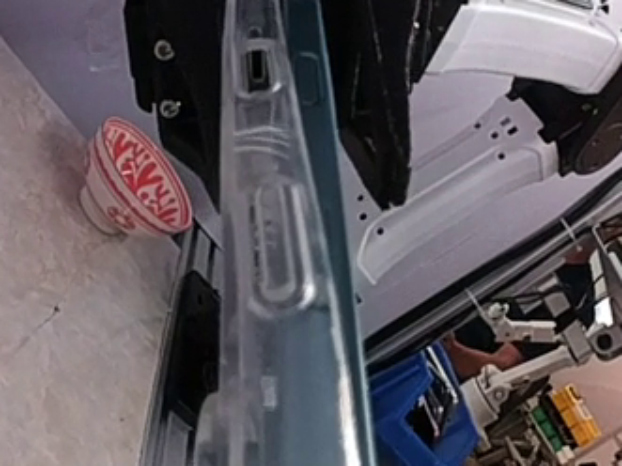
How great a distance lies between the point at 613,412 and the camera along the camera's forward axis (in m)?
3.697

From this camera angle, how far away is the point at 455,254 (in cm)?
80.3

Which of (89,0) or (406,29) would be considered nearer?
(406,29)

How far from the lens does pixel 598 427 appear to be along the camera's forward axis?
370.7cm

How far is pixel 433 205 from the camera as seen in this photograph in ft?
1.825

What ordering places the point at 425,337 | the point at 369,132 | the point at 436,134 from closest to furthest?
the point at 369,132 < the point at 436,134 < the point at 425,337

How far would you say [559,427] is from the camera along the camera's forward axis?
378.1 centimetres

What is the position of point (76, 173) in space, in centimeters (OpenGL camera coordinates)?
(-20.6, 5.1, -55.9)

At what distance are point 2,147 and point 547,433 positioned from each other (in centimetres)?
394.0

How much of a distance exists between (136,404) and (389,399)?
17.38 inches

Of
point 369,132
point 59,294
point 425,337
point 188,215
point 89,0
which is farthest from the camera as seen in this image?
point 425,337

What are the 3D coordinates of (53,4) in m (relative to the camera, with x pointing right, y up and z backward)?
(-0.268, 0.237, -0.630)

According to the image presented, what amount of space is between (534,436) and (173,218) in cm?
371.7

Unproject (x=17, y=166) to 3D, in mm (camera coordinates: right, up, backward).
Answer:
(-225, 50, -475)

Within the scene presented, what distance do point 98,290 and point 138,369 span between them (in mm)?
67

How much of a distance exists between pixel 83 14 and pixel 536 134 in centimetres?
46.3

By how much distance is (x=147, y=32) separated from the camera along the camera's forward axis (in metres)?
0.195

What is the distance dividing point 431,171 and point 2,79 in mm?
380

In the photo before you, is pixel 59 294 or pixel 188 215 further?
pixel 188 215

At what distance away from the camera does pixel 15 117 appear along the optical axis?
513 millimetres

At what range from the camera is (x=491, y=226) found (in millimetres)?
789

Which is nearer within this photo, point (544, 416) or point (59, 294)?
point (59, 294)

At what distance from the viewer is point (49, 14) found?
2.082 ft
